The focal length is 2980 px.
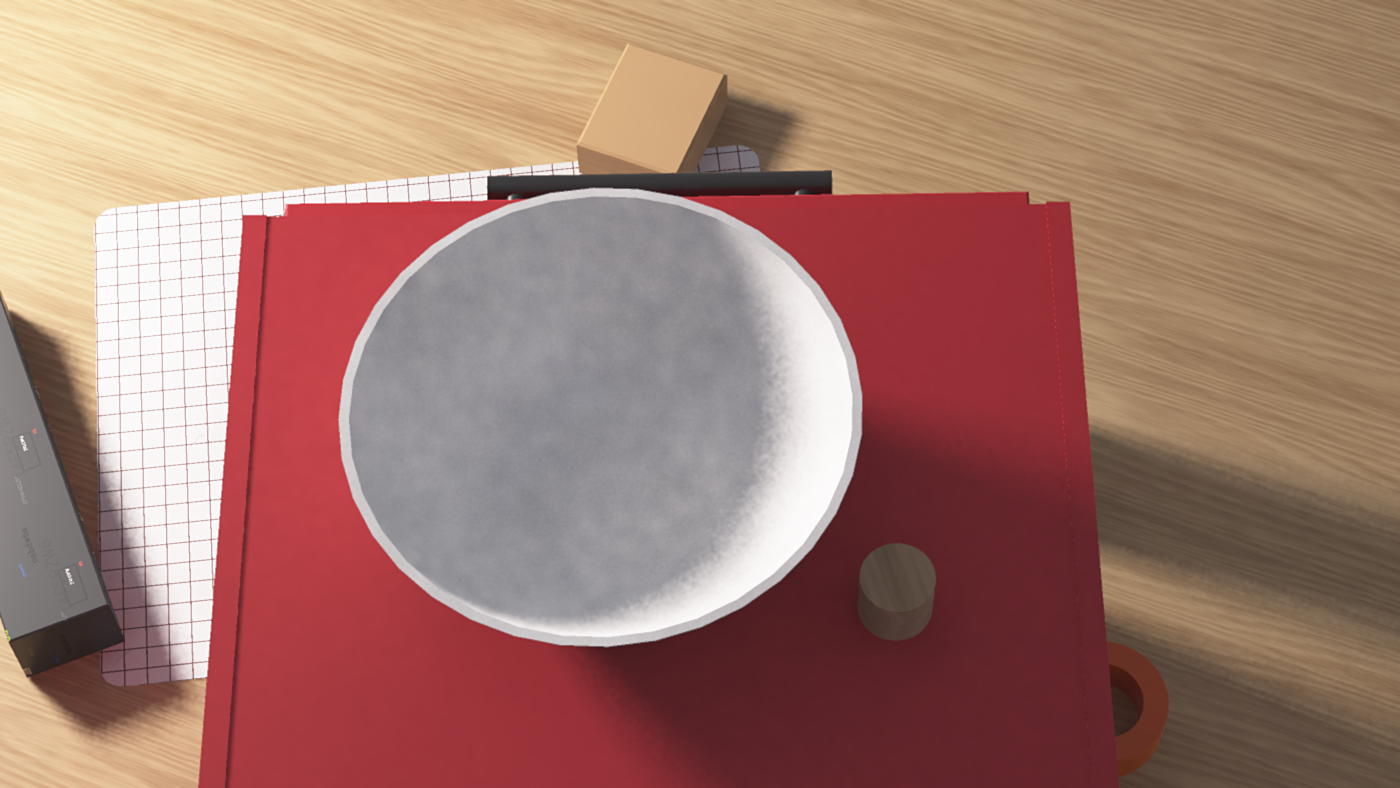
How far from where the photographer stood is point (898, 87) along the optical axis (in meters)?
1.349

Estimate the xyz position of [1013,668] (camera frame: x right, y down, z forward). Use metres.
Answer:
(0.094, 0.082, 0.889)

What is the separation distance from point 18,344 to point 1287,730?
0.550m

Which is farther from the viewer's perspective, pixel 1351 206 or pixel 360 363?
pixel 1351 206

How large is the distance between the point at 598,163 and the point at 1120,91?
240mm

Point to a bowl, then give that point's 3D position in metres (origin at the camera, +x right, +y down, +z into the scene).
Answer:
(600, 417), at (-0.031, 0.007, 0.928)

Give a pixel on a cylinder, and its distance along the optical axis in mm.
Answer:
(896, 591), 879 mm

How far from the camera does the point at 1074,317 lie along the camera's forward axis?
0.947 m

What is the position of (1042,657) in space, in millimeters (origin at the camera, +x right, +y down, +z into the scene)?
(102, 79, 890)

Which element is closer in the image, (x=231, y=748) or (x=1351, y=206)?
(x=231, y=748)

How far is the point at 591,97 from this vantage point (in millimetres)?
1348

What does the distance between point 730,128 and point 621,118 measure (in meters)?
0.055

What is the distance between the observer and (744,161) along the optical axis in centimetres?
132.9

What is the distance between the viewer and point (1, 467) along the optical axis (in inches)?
47.97

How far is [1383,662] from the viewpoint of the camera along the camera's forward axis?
47.49 inches

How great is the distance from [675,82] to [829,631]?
0.477m

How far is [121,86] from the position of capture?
4.447ft

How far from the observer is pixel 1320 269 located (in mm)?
1298
